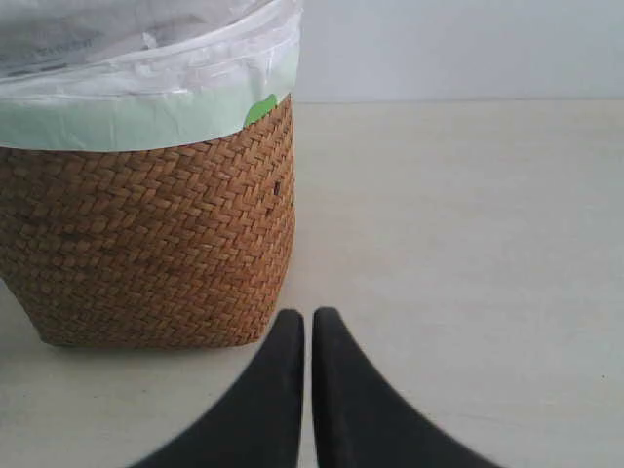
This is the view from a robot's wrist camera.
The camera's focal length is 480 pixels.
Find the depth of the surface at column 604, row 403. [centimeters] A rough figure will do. Around 28 cm.
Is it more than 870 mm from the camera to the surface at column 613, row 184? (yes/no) No.
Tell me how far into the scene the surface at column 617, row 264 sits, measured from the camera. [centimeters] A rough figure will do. Around 37 cm.
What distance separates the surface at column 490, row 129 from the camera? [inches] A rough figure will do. Around 22 in.
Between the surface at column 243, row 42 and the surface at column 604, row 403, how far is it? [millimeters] Around 286 mm.
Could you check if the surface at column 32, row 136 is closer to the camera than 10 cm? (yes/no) No.
